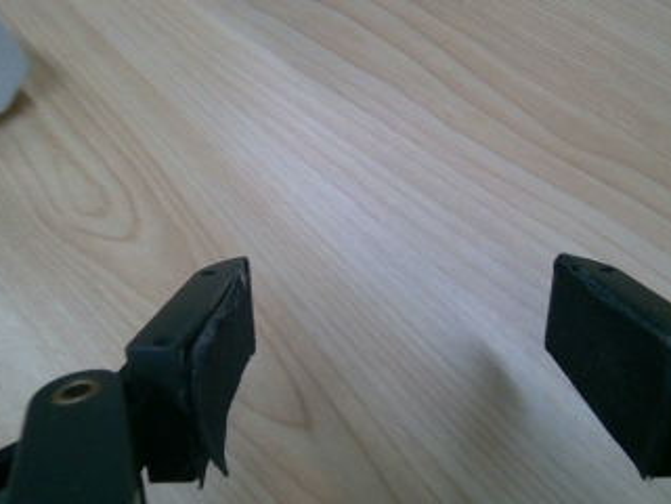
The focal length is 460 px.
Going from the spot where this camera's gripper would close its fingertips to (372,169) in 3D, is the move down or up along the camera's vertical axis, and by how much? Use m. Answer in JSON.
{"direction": "up", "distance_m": 0.034}

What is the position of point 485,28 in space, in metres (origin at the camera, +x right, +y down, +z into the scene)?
(0.060, -0.089, 0.177)

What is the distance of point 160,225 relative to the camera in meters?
0.143

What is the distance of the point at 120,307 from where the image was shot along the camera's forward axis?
5.19 inches

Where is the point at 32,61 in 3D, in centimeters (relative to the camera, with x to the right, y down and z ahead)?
(-11.3, -7.1, 17.7)

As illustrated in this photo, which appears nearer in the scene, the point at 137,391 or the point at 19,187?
the point at 137,391

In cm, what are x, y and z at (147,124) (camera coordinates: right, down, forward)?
(-6.5, -4.4, 16.1)

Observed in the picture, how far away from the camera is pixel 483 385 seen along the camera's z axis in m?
0.118

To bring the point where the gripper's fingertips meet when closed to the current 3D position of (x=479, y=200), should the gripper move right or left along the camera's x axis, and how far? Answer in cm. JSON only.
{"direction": "right", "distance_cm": 3.0}

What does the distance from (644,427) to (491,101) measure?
12.4cm

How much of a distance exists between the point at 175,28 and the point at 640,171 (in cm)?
18.0

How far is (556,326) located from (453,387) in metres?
0.037

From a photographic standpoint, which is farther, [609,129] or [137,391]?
[609,129]

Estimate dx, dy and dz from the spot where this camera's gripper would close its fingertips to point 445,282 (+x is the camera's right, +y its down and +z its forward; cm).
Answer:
(1.7, 0.2, 1.9)

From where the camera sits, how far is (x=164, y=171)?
0.152 metres

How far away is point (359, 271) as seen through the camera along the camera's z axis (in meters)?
0.134

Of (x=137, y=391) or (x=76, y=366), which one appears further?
(x=76, y=366)

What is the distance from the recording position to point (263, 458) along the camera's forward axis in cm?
11.3

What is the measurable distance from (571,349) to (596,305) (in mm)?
13

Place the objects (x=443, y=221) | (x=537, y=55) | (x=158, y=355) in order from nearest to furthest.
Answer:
1. (x=158, y=355)
2. (x=443, y=221)
3. (x=537, y=55)

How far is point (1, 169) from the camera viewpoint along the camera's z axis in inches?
6.09

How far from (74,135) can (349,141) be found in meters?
0.094

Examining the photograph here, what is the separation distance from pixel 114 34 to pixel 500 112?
0.496 feet

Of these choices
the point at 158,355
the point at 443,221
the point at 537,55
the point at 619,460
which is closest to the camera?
the point at 158,355

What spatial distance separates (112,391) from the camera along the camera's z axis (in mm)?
63

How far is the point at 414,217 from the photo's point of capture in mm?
141

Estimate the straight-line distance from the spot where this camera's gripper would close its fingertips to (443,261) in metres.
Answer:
0.028
